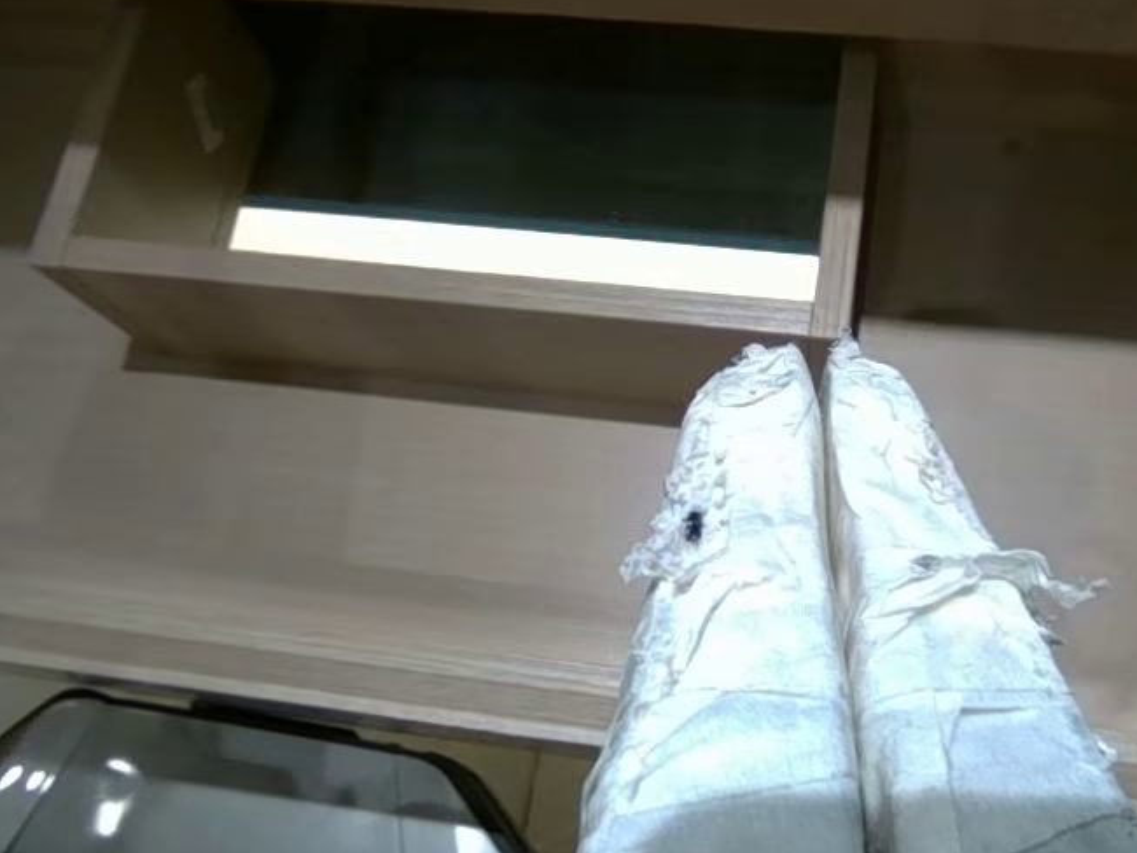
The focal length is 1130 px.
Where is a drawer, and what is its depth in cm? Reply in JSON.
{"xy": [474, 207], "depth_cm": 73.2}
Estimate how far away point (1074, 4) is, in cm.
48.4
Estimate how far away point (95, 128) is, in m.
0.59
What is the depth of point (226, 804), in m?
0.60
